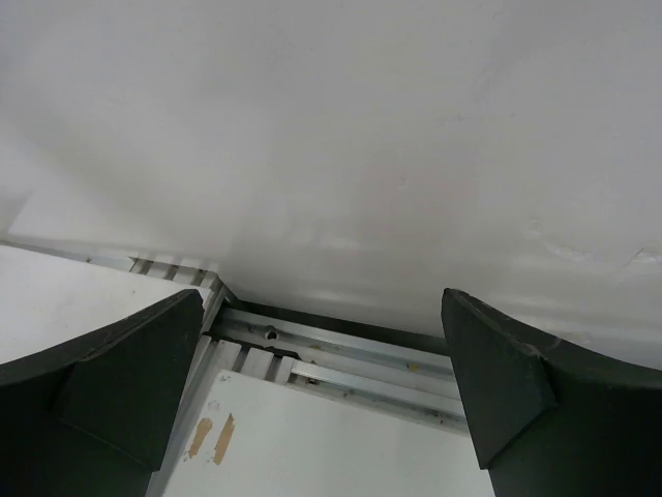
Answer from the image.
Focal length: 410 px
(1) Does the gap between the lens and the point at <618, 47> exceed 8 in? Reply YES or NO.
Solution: NO.
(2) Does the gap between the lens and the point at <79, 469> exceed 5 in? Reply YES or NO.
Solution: NO.
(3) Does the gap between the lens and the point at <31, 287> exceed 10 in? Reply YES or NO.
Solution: YES.
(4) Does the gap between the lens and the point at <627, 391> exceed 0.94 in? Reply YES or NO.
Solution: YES.
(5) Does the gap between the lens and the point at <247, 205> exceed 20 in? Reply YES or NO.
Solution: NO.
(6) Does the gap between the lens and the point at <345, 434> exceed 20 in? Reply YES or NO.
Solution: NO.
